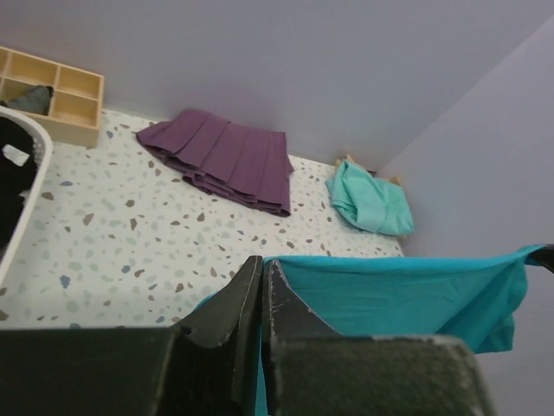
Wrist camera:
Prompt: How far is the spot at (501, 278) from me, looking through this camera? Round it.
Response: 36 cm

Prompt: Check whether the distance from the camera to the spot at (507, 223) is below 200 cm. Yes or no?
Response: yes

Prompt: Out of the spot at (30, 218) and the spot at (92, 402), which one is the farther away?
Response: the spot at (30, 218)

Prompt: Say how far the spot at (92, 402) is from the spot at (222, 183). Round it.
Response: 73 cm

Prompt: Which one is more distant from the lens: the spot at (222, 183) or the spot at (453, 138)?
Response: the spot at (453, 138)

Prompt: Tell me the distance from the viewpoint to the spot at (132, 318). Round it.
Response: 53 cm

